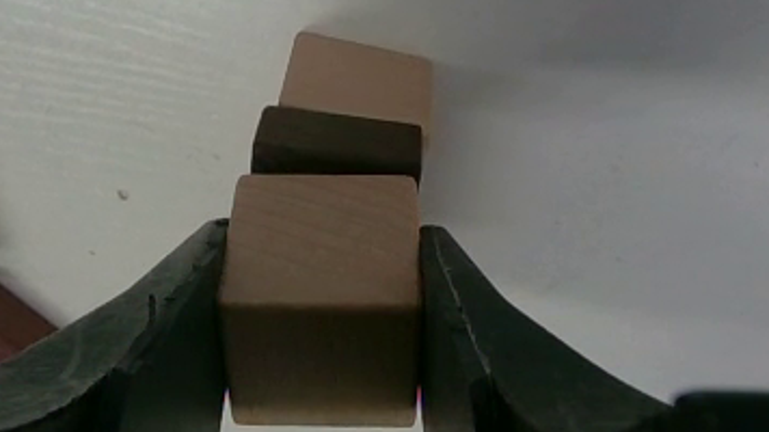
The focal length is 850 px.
(1) What does the tower @ <340, 126> measure across? Roughly is fine. Tell me briefly.
Solution: Roughly 1in.
(2) Which is nearer to us in this shot, the light tan wood block @ <322, 329> or the tower @ <340, 126>? Answer in a sentence.
Solution: That would be the light tan wood block.
